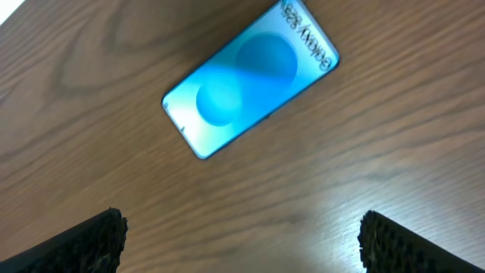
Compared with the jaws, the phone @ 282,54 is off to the right.
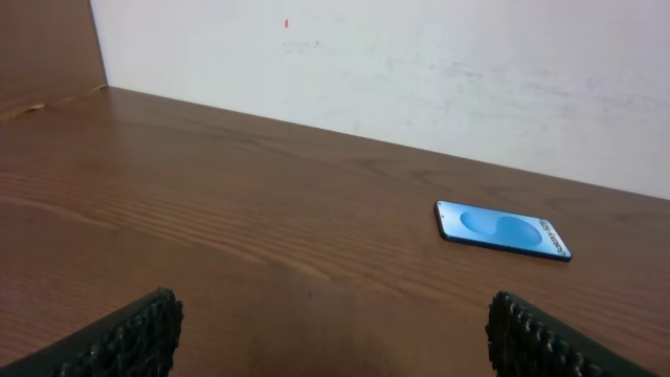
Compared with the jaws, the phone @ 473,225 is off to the right.
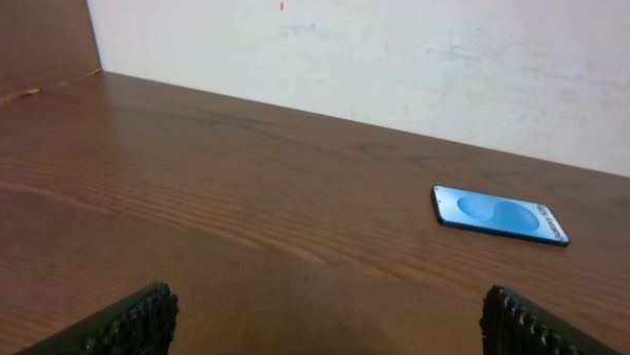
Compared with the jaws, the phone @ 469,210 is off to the right.
